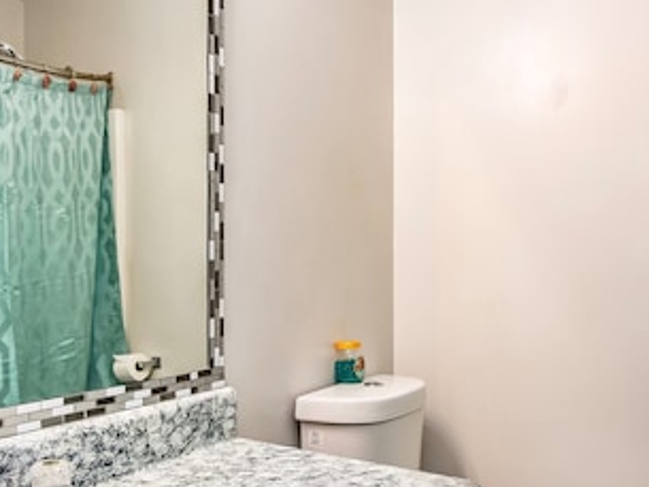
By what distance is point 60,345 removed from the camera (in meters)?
1.00

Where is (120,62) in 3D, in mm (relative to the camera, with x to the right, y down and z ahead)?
(-349, -309, 1090)

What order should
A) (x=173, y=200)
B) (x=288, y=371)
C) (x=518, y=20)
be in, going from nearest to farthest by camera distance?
1. (x=173, y=200)
2. (x=288, y=371)
3. (x=518, y=20)

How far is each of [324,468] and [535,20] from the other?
134 cm

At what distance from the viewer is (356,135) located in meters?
1.75

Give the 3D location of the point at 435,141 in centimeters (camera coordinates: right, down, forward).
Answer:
(33, -30, 189)

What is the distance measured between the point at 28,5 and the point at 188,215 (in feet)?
1.43

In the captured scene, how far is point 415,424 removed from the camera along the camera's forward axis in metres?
1.59

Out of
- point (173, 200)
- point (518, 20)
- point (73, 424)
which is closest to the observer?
point (73, 424)

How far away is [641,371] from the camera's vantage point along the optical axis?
1581 mm

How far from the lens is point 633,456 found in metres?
1.58

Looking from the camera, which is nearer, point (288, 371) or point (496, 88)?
point (288, 371)

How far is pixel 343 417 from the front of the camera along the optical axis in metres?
1.41

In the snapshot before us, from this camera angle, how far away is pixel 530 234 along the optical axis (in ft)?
5.67

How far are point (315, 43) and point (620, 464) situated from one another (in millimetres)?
1312

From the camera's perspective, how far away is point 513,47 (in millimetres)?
1766

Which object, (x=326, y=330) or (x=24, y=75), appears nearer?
(x=24, y=75)

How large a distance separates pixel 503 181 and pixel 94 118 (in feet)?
3.72

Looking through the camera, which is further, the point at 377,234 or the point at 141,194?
the point at 377,234

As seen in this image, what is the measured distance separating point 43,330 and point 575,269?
4.24 feet

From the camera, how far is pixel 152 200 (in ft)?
3.75

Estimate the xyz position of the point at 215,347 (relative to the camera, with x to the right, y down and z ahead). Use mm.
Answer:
(-214, 206, 1253)

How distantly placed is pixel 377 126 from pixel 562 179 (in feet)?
1.77
